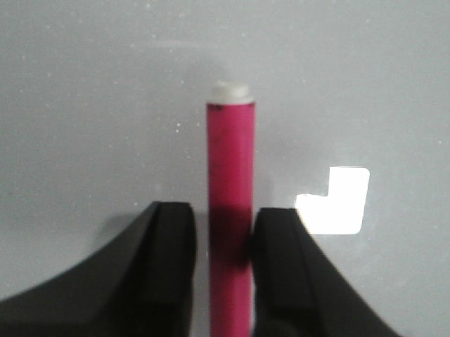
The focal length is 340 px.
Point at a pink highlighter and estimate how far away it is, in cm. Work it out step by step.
Pixel: (230, 105)
Endpoints: (209, 209), (252, 209)
Size in the image = 252 − 209 = 43 px
Actual size ≈ 1.3 cm
Depth = focal length × actual size ÷ size in the image = 340 × 1.3 ÷ 43 = 10.3 cm
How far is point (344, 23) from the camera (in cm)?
11.4
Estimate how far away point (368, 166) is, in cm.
12.7
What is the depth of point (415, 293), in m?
0.143
